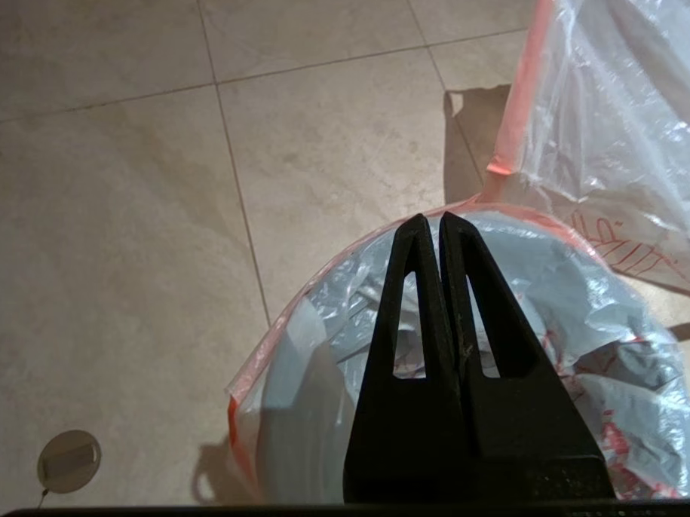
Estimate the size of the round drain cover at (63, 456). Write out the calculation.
Actual size ~ 6.0 cm
Opposite edges: (49, 442), (88, 481)
Size in pixels = sqrt((88 - 49)**2 + (481 - 442)**2) = 55 px
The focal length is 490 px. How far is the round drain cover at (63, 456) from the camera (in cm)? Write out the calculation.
Depth = focal length * actual size / size in pixels = 490 * 6.0 / 55 = 53.5 cm
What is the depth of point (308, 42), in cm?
73.5
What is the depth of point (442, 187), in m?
0.66
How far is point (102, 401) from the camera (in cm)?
52.6
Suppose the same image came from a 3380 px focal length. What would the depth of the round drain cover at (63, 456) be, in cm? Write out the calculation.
Depth = focal length * actual size / size in pixels = 3380 * 6.0 / 55 = 368.7 cm
